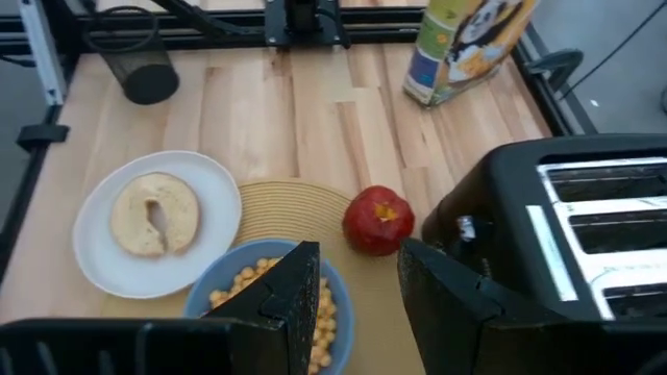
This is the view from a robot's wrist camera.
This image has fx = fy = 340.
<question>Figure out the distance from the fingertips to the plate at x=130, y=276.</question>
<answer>About 35.7 cm</answer>
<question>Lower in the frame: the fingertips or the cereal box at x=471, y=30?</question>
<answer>The fingertips</answer>
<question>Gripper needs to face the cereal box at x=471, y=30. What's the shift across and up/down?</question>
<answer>Right: 16.9 cm, up: 9.6 cm</answer>
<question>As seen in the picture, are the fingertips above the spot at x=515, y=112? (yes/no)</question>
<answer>No</answer>
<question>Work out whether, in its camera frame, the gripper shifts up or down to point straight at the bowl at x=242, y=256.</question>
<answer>Down</answer>
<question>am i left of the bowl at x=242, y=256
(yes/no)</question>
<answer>No</answer>
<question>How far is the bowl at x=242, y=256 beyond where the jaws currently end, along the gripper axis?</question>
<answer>About 19.7 cm</answer>
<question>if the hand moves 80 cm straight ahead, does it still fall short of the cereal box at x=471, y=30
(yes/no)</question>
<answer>No</answer>
